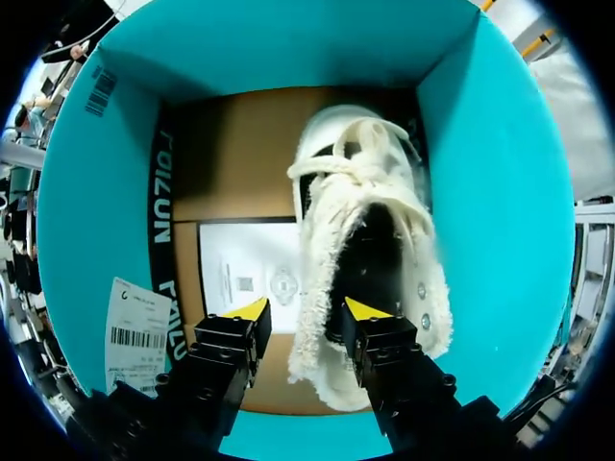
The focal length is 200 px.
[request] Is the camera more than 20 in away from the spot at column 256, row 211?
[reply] No.
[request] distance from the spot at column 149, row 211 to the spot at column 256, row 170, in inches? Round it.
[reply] About 4 in.
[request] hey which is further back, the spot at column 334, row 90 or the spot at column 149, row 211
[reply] The spot at column 334, row 90.
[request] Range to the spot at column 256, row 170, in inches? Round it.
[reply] About 7 in.
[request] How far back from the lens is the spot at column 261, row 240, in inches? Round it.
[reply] About 7 in.
